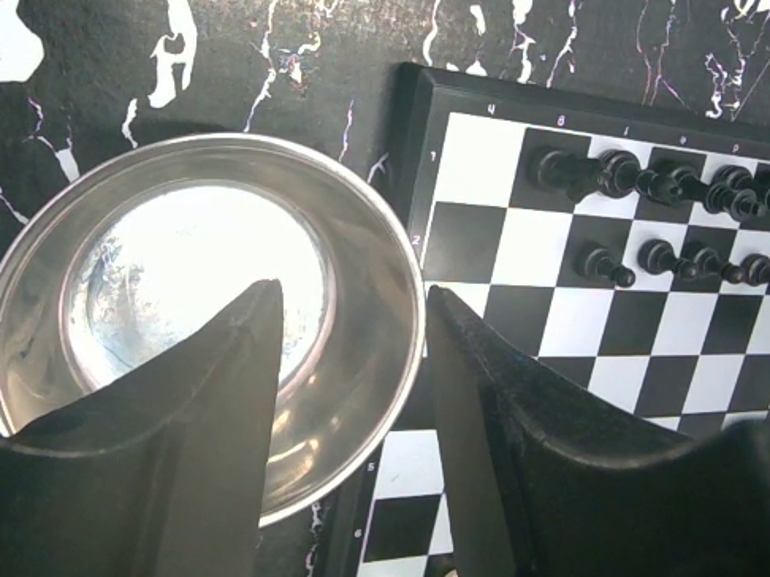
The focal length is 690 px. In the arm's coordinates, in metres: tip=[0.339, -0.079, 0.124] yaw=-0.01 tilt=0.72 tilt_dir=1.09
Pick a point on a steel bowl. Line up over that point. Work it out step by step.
Steel bowl: pixel (213, 213)
Spot straight below the gripper: (246, 199)
Error right in the picture ~ -0.011 m
Error up in the picture ~ -0.004 m
Picture right, in the arm's axes = (cos(yaw), sin(yaw)) = (cos(-0.01), sin(-0.01)) = (1.000, -0.010)
Picture up, in the arm's axes = (-sin(yaw), cos(yaw)) = (0.010, 1.000)
Move = error right * picture right + error up * picture up = -0.011 * (1.000, -0.010) + (-0.004) * (0.010, 1.000) = (-0.011, -0.004) m
New position = tip + move = (0.339, -0.079) + (-0.011, -0.004) = (0.328, -0.083) m
Distance to move = sqrt((-0.011)**2 + (-0.004)**2) = 0.012 m
Lined up before the move (within 0.02 m)? 0.012 < 0.02, so yes
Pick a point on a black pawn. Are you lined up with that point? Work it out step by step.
Black pawn: pixel (599, 265)
Spot straight below the gripper: (246, 199)
Error right in the picture ~ 0.145 m
Error up in the picture ~ -0.036 m
Picture right, in the arm's axes = (cos(yaw), sin(yaw)) = (cos(-0.01), sin(-0.01)) = (1.000, -0.010)
Picture up, in the arm's axes = (-sin(yaw), cos(yaw)) = (0.010, 1.000)
Move = error right * picture right + error up * picture up = 0.145 * (1.000, -0.010) + (-0.036) * (0.010, 1.000) = (0.145, -0.037) m
New position = tip + move = (0.339, -0.079) + (0.145, -0.037) = (0.484, -0.116) m
Distance to move = sqrt(0.145**2 + (-0.037)**2) = 0.150 m
Lined up (within 0.02 m)? 0.150 >= 0.02, so no
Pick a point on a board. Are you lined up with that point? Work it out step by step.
Board: pixel (702, 352)
Spot straight below the gripper: (246, 199)
Error right in the picture ~ 0.216 m
Error up in the picture ~ -0.089 m
Picture right, in the arm's axes = (cos(yaw), sin(yaw)) = (cos(-0.01), sin(-0.01)) = (1.000, -0.010)
Picture up, in the arm's axes = (-sin(yaw), cos(yaw)) = (0.010, 1.000)
Move = error right * picture right + error up * picture up = 0.216 * (1.000, -0.010) + (-0.089) * (0.010, 1.000) = (0.215, -0.091) m
New position = tip + move = (0.339, -0.079) + (0.215, -0.091) = (0.554, -0.170) m
Distance to move = sqrt(0.215**2 + (-0.091)**2) = 0.233 m
Lined up (within 0.02 m)? 0.233 >= 0.02, so no
